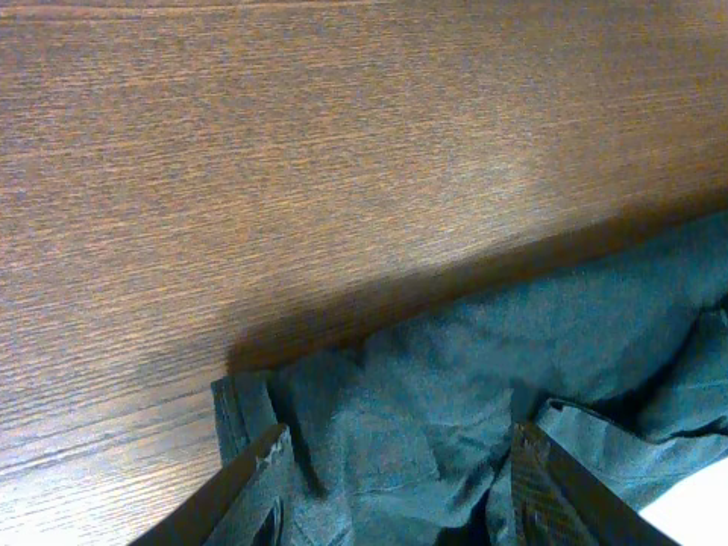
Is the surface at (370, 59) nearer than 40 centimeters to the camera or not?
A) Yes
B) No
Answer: A)
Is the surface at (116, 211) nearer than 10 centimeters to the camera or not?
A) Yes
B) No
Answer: B)
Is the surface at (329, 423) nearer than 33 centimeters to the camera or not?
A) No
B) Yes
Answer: B)
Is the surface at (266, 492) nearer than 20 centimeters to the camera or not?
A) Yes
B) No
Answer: A)
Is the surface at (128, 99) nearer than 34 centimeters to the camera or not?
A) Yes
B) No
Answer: A)
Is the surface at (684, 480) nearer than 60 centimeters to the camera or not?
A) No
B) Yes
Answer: B)
